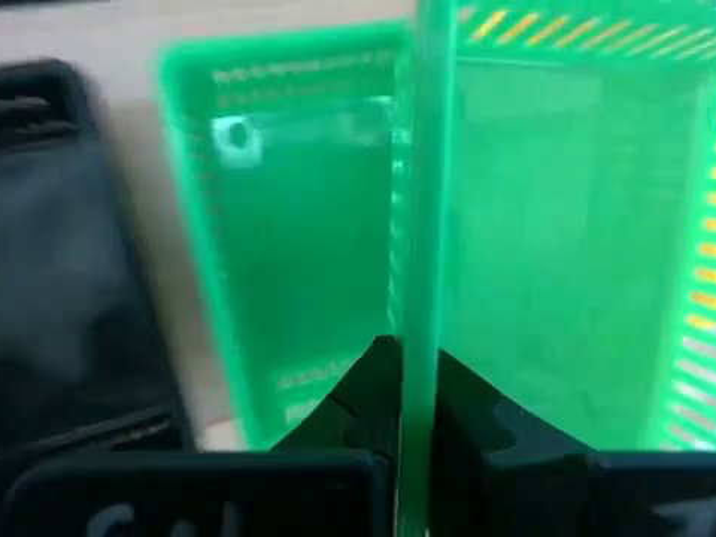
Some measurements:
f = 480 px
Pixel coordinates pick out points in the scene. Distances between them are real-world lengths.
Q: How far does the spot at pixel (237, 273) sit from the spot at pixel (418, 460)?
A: That's roughly 169 mm.
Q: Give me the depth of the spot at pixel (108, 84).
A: Roughly 217 mm from the viewpoint.
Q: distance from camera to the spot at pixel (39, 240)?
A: The camera is 215 mm from the spot at pixel (39, 240).
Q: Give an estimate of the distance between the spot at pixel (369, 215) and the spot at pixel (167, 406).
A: approx 136 mm
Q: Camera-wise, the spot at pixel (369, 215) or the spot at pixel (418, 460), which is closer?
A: The spot at pixel (418, 460).
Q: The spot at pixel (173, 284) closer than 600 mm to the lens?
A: yes
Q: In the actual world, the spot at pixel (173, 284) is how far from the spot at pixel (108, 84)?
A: The distance is about 96 mm.
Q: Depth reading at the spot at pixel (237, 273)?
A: Its depth is about 229 mm.
